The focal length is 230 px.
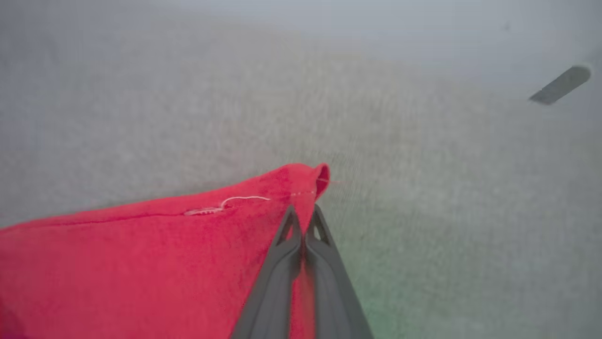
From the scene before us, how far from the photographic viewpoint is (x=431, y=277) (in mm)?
141

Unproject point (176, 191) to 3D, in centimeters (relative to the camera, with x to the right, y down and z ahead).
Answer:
(-8.3, 1.5, 15.4)

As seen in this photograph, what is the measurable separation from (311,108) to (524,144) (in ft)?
0.560

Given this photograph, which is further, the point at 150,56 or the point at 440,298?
the point at 150,56

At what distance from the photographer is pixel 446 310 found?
0.445ft

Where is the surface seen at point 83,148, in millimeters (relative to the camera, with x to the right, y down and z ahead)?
(-159, -15, 164)

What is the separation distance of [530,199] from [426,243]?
90 mm

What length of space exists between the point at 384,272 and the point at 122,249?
16.1cm

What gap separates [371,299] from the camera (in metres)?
0.137

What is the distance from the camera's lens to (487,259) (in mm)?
146

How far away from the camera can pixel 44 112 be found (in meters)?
0.174

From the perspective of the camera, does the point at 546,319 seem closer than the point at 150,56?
Yes

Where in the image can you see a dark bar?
(559,84)

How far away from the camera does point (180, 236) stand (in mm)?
143

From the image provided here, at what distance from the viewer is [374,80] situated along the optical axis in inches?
7.58

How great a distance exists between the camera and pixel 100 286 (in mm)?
133

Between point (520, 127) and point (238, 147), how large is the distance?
0.224 m
